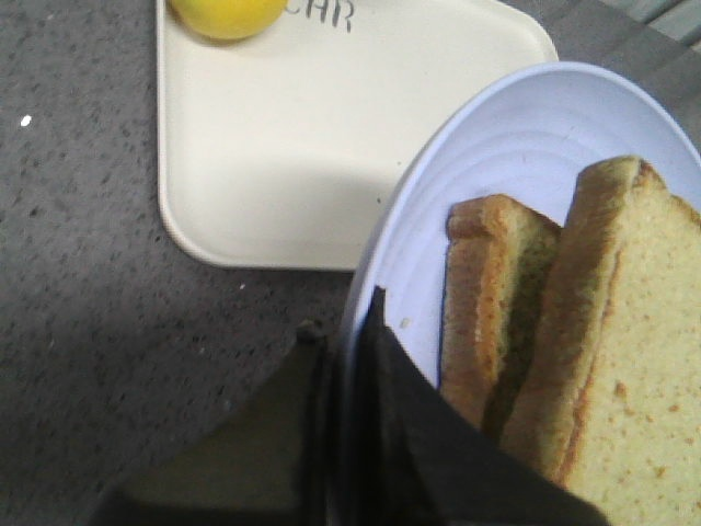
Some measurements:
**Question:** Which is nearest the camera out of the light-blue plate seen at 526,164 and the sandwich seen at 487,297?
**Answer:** the sandwich

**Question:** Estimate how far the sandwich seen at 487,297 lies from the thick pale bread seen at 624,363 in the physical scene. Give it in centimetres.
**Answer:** about 4.2 cm

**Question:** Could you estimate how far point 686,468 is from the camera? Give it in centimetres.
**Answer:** about 16.1 cm

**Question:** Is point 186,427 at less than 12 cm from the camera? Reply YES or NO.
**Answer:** NO

